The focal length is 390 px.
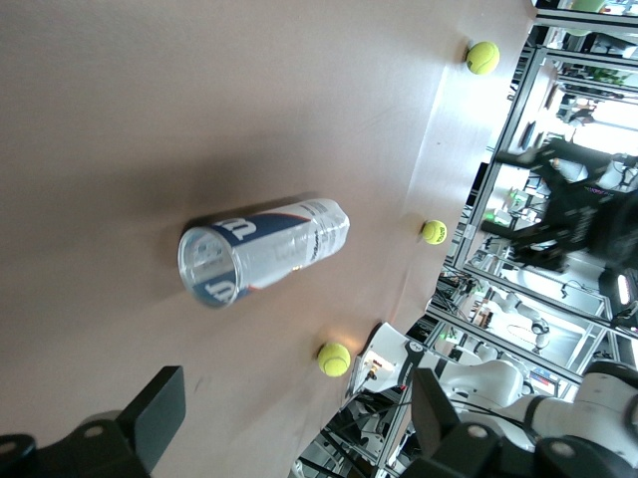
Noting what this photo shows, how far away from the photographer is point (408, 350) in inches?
42.35

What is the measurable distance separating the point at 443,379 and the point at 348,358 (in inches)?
14.54

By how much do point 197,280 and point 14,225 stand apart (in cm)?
15.5

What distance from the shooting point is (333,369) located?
77.2cm

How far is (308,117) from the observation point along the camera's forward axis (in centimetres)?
44.9

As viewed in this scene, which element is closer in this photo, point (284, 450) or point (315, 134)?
point (315, 134)

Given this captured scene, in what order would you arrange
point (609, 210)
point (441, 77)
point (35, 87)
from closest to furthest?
point (35, 87) → point (609, 210) → point (441, 77)

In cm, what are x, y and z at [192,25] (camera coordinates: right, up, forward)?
(-9.6, 16.1, 28.3)

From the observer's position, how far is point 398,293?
117.6 centimetres

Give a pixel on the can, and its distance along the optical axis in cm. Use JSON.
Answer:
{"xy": [264, 250], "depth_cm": 36.3}

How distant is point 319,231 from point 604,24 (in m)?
1.30

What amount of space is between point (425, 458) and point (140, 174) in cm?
28.2

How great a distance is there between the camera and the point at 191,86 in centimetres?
30.2

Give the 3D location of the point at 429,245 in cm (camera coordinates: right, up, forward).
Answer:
(35.8, -0.7, 129.5)

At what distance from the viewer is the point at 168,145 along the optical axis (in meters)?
0.31

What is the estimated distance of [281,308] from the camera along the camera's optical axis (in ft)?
1.89

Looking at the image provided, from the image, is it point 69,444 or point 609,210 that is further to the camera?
point 609,210

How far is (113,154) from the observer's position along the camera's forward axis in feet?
0.89
